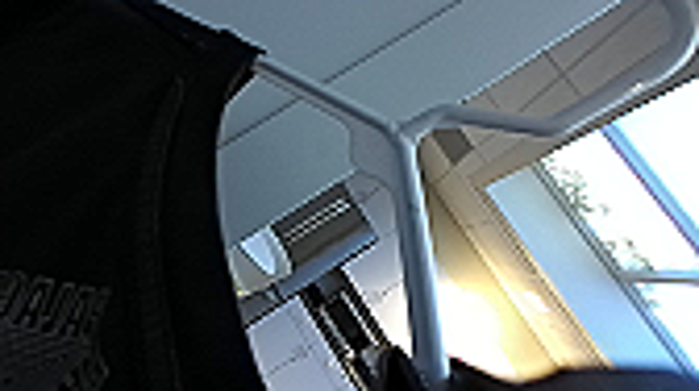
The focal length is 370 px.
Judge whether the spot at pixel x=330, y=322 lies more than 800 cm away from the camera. No
